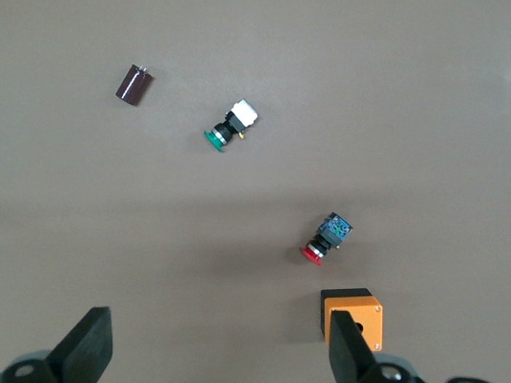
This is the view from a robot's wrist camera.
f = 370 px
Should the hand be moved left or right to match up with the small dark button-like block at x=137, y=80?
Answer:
left
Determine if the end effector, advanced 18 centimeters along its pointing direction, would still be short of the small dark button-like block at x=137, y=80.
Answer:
yep
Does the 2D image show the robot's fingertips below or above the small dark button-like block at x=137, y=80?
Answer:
below
